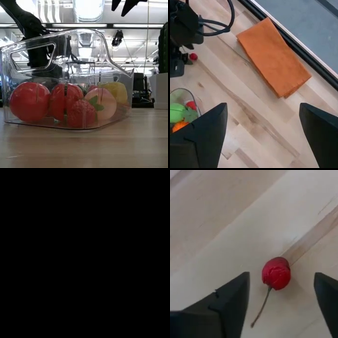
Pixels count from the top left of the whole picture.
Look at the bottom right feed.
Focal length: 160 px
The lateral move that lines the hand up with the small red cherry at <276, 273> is 0.5 centimetres left.
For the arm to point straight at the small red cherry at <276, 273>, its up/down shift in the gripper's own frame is 0.4 centimetres up.
